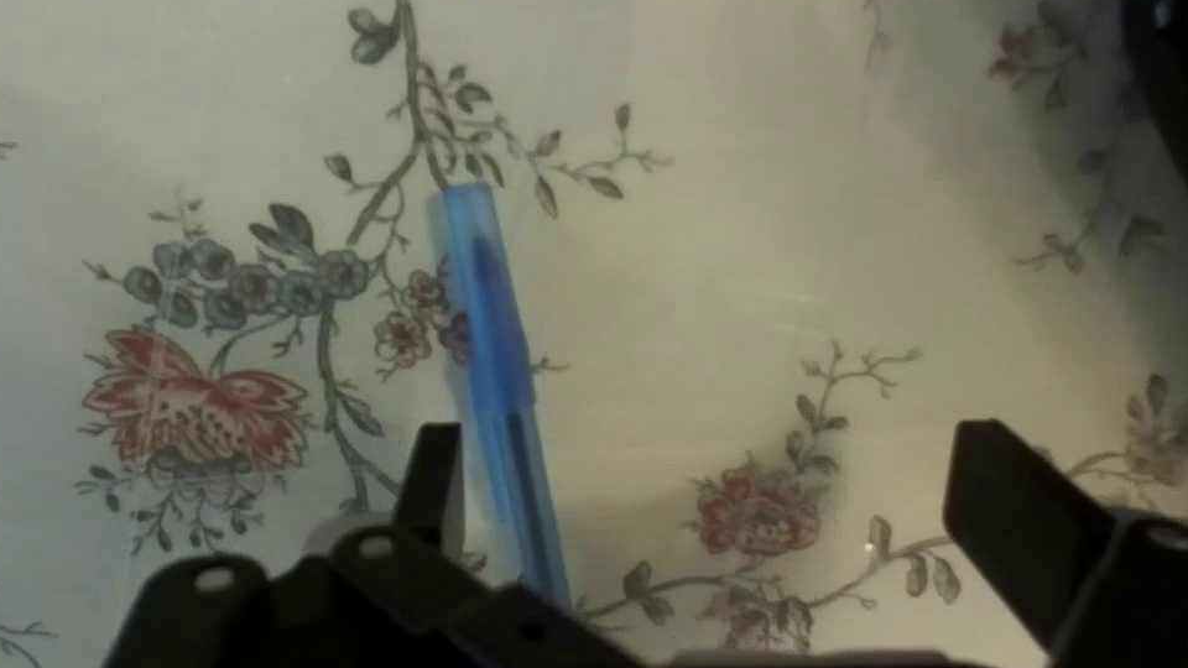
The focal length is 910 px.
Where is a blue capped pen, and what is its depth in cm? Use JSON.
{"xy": [493, 344], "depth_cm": 16.6}
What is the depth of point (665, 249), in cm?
17.0
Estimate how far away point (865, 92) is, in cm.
16.7
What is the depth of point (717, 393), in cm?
17.9
